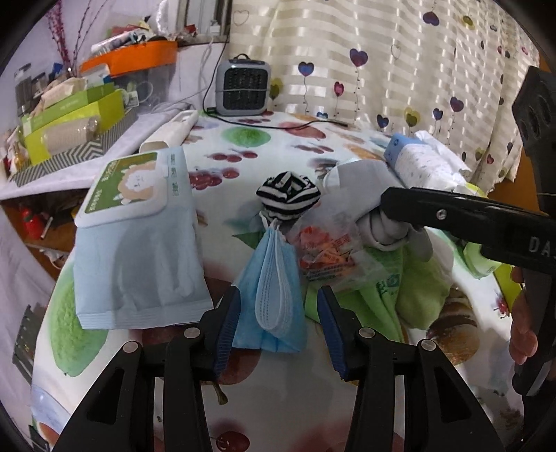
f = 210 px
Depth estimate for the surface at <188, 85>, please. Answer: Approximately 52.7 cm.
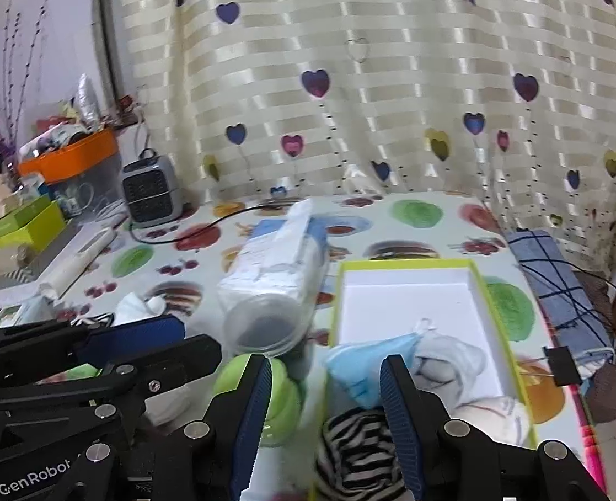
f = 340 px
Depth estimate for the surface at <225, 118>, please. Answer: Approximately 68.1 cm.
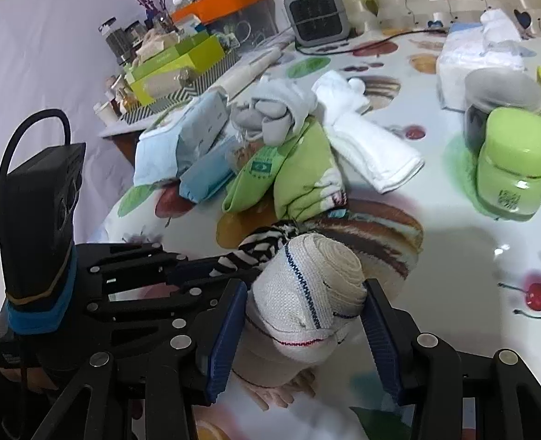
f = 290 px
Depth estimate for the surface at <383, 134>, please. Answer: Approximately 21.7 cm.
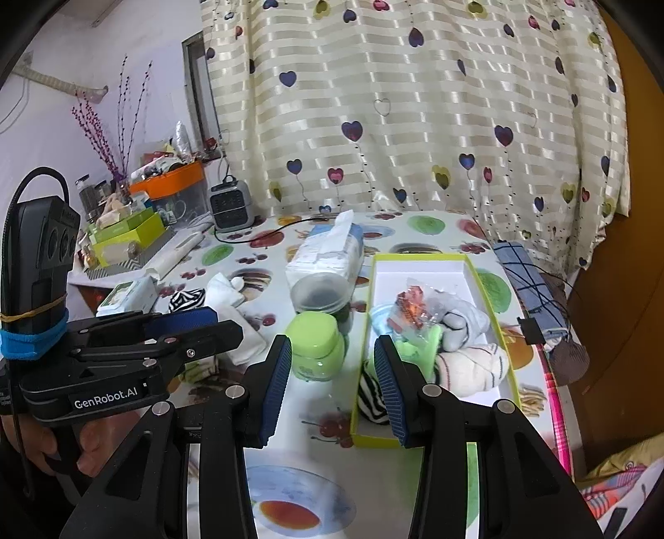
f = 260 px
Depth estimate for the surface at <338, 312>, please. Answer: Approximately 28.2 cm.
